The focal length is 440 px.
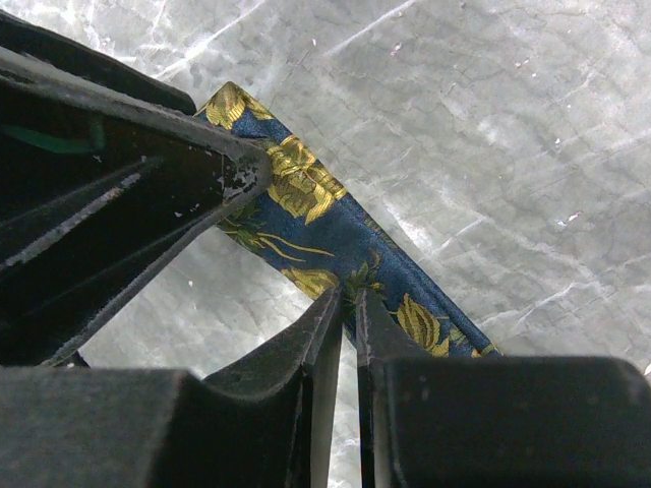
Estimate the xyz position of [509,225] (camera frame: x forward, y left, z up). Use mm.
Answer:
(133, -57, 6)

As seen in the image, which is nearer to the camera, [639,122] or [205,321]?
[639,122]

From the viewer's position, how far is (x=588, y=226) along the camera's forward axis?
123mm

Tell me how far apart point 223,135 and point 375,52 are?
6.0cm

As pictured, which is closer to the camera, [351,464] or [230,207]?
[230,207]

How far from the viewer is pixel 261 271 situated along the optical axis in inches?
6.88

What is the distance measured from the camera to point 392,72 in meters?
0.141

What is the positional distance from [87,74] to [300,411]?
4.75 inches

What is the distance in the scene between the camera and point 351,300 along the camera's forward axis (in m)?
0.149

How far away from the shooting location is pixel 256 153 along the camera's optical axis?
128 millimetres

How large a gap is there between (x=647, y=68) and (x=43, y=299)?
160 millimetres

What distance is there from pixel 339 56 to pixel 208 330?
12.1 centimetres

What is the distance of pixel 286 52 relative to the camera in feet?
0.512

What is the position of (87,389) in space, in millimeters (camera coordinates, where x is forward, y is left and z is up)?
(34, 18, -11)

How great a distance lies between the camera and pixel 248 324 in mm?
181

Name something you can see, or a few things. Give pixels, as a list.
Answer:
- tie [335, 237]

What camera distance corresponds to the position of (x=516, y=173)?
130mm

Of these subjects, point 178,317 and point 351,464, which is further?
point 178,317
